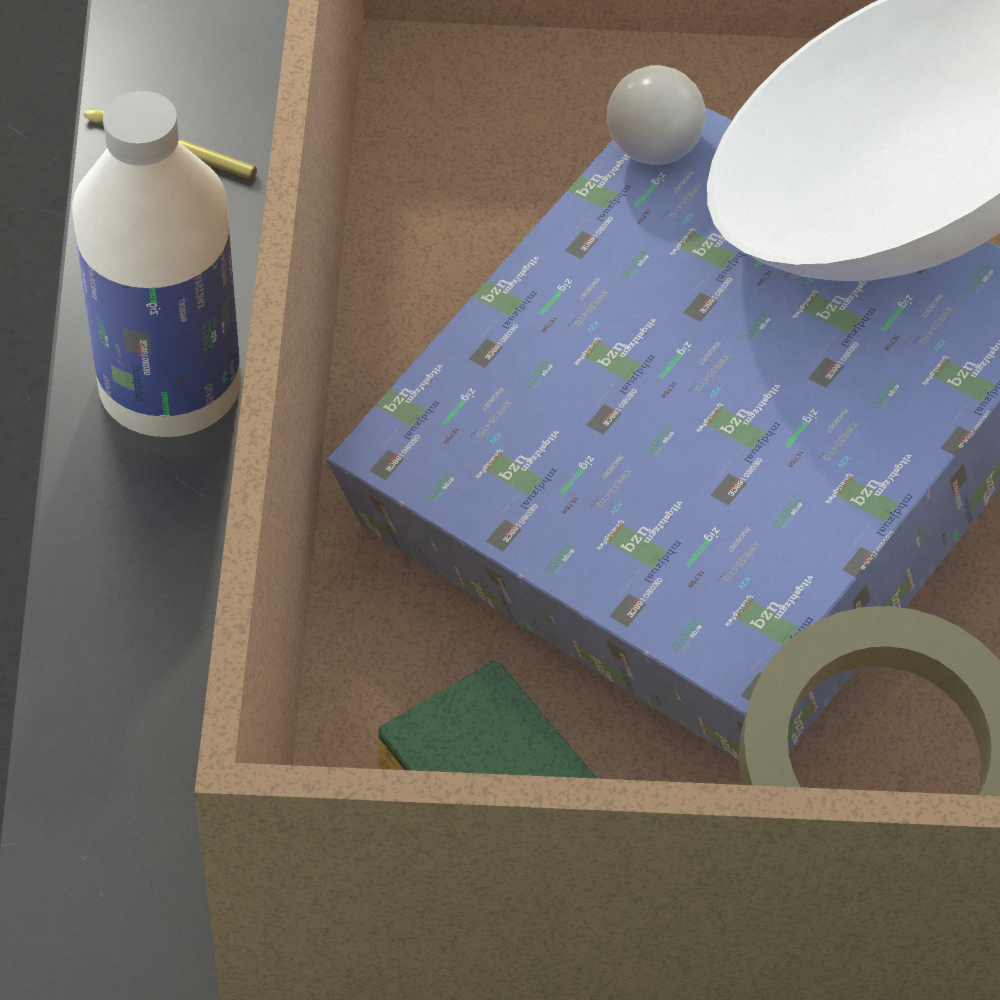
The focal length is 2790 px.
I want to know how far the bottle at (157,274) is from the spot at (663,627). 10.4 inches
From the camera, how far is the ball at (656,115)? 46.9 inches
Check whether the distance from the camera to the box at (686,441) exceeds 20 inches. yep
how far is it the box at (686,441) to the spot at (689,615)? 3.3 inches
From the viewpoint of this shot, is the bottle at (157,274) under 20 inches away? nope
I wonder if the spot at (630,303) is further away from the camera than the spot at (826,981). yep
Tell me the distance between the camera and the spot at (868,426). 44.3 inches
